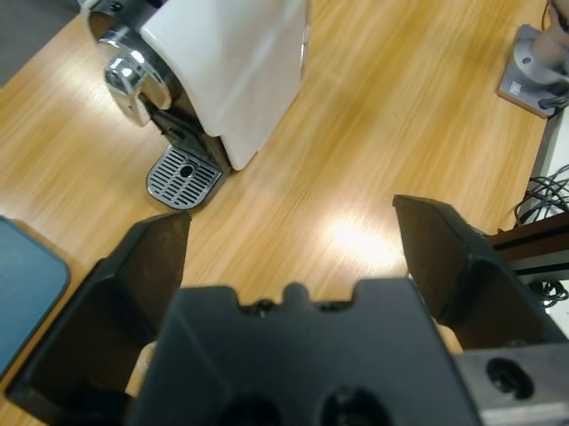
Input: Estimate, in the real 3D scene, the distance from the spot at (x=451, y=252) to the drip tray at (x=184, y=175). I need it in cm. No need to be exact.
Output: around 34 cm
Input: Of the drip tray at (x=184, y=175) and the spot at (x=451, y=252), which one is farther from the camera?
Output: the drip tray at (x=184, y=175)
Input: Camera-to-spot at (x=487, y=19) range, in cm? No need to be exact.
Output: around 48 cm
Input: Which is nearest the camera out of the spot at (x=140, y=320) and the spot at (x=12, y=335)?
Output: the spot at (x=140, y=320)
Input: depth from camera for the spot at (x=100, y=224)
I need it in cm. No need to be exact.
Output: around 36 cm
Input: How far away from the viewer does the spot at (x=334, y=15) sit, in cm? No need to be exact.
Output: around 47 cm
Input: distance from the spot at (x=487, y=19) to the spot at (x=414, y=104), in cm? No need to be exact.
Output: around 27 cm
